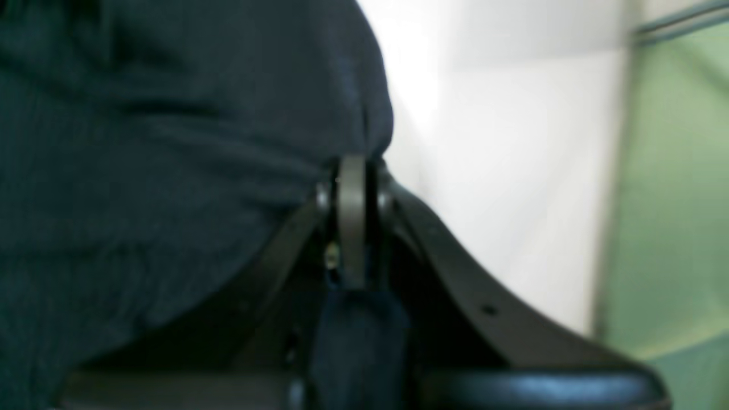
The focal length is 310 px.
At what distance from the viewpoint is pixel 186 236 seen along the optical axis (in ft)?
0.409

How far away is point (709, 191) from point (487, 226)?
0.717 feet

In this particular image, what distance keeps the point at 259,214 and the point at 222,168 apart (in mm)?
24

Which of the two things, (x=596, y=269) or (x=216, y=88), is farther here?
(x=596, y=269)

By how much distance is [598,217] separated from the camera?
220 millimetres

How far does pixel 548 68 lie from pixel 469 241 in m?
0.125

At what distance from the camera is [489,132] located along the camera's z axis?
0.190 meters

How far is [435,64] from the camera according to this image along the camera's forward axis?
17.6cm

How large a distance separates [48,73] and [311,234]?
0.403 ft

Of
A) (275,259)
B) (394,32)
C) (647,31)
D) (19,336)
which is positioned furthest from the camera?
(647,31)

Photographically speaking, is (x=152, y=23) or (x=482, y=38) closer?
(x=152, y=23)

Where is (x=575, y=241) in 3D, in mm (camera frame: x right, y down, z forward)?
(144, 25, 214)

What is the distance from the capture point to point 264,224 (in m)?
0.130

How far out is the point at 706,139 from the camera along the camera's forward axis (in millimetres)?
249

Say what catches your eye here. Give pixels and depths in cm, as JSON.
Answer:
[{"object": "T-shirt", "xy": [142, 142], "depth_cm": 12.1}]

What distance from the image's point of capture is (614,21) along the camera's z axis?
0.220 m

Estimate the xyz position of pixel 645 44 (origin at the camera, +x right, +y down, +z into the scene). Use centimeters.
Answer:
(20.8, -12.0, 22.9)

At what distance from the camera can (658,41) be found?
229mm
